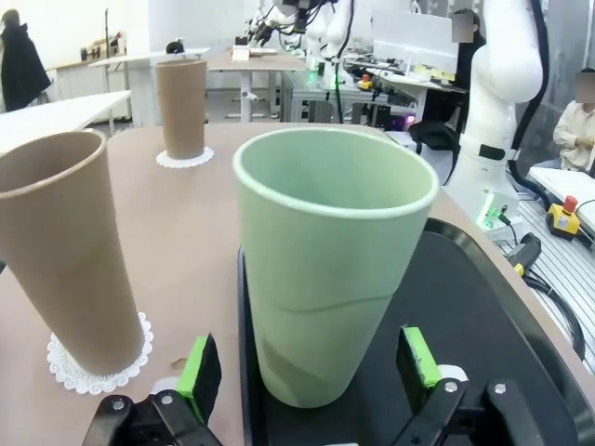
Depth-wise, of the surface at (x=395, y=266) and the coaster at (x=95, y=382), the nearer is the surface at (x=395, y=266).
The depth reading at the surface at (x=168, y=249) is 34 cm.
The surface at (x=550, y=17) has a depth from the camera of 204 cm.
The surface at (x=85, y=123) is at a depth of 79 cm.
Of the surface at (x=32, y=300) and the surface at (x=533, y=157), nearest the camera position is the surface at (x=32, y=300).
